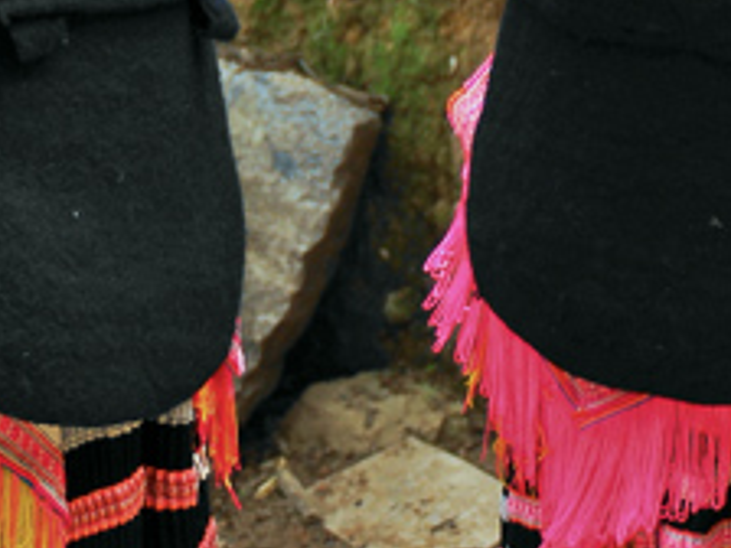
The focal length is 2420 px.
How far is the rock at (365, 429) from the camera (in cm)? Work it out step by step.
Edge pixels: (279, 455), (460, 394)
Real size ≈ 29.6 cm
Apparent size = √((460 - 279)² + (455 - 394)²) = 191 px
Distance = focal length · real size / apparent size = 2420 · 29.6 / 191 = 375.0 cm
